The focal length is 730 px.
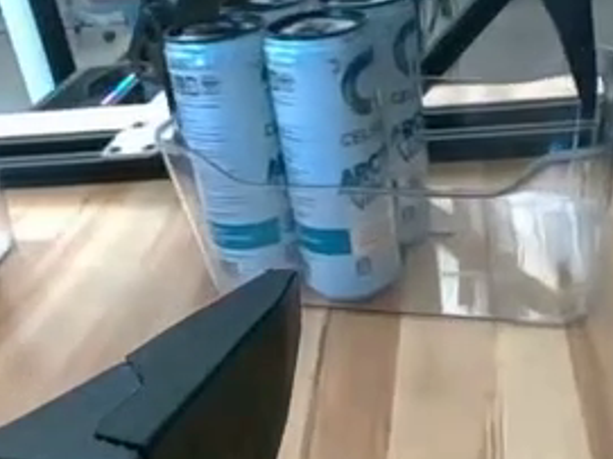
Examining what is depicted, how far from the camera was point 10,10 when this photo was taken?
7.895 feet

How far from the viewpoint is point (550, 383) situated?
1.119 feet

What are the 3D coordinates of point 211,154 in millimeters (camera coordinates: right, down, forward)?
(-49, -40, 399)

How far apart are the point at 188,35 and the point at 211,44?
0.82 inches

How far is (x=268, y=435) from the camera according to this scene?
0.093 m

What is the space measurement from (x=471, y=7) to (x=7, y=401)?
1.224ft

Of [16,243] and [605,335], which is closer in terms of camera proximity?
[605,335]

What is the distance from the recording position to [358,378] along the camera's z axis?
0.371 meters

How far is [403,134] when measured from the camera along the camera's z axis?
1.315 ft

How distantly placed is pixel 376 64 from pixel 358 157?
0.158 feet

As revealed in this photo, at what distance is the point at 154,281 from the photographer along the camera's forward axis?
48.5cm

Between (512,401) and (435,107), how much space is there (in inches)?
13.17

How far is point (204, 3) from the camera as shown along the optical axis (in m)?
0.525

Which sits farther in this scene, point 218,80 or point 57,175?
point 57,175

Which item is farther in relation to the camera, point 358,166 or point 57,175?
point 57,175

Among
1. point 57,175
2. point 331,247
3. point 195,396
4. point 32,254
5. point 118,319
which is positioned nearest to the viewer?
point 195,396

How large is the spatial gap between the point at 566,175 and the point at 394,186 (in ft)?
0.306

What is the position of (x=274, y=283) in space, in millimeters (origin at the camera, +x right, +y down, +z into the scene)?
(-4, 7, 101)

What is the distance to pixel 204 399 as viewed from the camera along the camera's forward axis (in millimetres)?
73

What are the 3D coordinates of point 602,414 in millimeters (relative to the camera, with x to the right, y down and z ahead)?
(132, 83, 318)

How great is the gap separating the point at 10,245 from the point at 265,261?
230mm

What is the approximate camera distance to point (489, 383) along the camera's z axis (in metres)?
0.349

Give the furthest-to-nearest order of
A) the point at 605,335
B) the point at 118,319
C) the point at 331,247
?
the point at 118,319 → the point at 331,247 → the point at 605,335
